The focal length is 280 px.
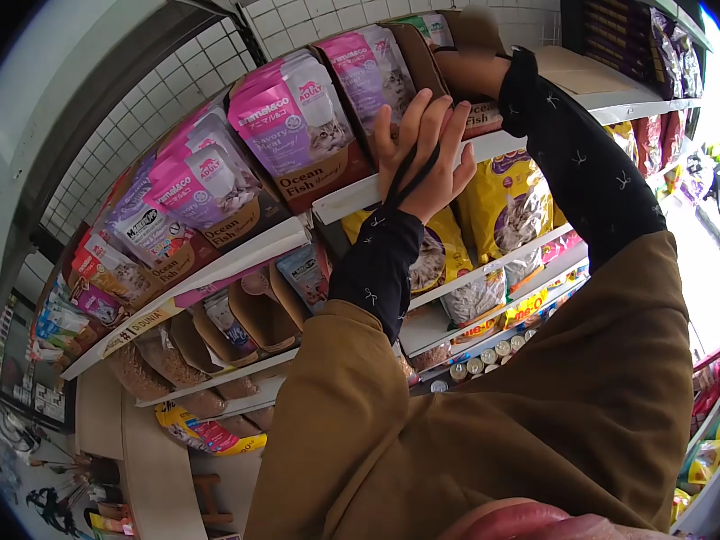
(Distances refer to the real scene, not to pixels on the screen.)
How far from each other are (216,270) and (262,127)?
18.5 centimetres

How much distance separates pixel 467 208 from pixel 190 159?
0.431 m

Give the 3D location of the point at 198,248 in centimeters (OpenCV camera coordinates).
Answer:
(-18.8, -2.6, 28.4)

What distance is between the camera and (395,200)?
0.940 feet

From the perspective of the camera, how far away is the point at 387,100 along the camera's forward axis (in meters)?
0.297

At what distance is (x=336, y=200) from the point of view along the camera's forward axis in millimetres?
303

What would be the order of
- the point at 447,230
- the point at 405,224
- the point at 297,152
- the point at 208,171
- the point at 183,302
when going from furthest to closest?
the point at 447,230, the point at 183,302, the point at 405,224, the point at 297,152, the point at 208,171

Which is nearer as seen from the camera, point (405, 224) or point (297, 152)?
point (297, 152)

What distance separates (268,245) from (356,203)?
112mm

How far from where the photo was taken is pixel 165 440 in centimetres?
92.2

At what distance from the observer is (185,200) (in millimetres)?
214

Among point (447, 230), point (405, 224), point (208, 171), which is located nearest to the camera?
point (208, 171)

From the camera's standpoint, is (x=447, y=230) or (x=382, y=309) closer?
(x=382, y=309)

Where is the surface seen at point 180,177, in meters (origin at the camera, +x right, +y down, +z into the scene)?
(-0.157, -0.081, 0.196)

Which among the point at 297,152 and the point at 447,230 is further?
the point at 447,230

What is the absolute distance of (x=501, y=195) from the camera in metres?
0.411

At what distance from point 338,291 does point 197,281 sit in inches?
7.36

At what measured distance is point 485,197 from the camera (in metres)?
0.416

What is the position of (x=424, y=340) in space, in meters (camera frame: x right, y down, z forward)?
(0.188, 0.208, 0.788)

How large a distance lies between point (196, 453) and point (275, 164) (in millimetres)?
1525

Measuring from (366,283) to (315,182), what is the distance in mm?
119

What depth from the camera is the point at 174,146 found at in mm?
209

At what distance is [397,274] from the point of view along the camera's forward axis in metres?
0.290
